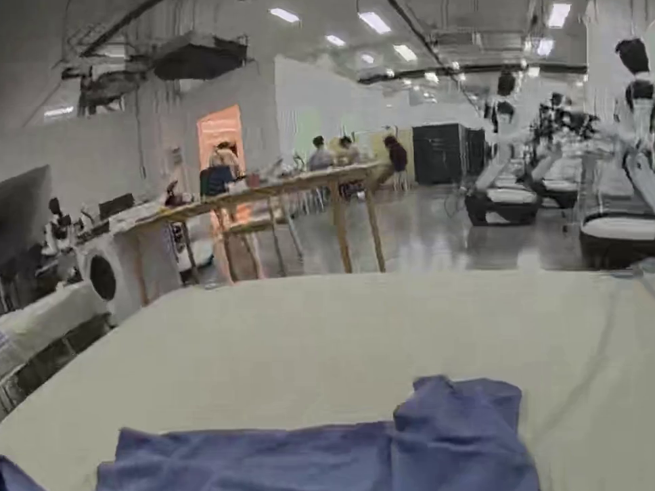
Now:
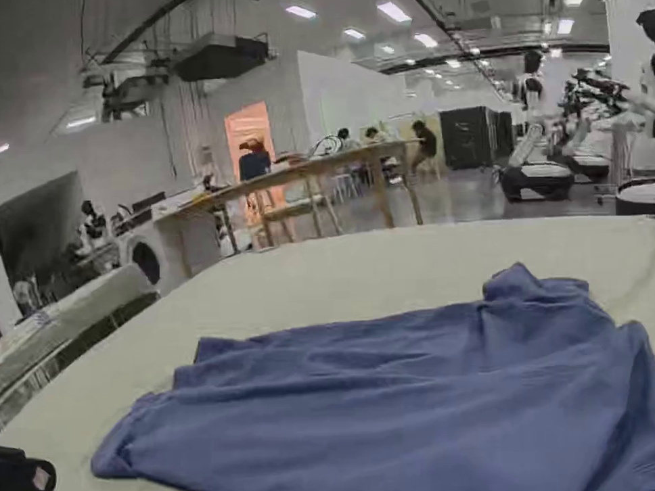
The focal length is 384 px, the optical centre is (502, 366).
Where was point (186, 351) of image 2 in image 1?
[115, 424]
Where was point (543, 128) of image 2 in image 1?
[512, 151]
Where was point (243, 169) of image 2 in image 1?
[204, 183]
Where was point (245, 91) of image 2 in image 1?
[221, 93]
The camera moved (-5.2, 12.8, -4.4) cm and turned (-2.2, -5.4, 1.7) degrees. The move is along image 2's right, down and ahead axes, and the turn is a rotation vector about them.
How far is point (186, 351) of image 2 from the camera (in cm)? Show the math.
In image 1: (115, 424)
Lens distortion: too large to triangulate
Depth by eye ≈ 53.5 cm
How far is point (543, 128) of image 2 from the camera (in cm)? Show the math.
In image 1: (512, 151)
Lens distortion: too large to triangulate
Depth by eye ≈ 326.1 cm
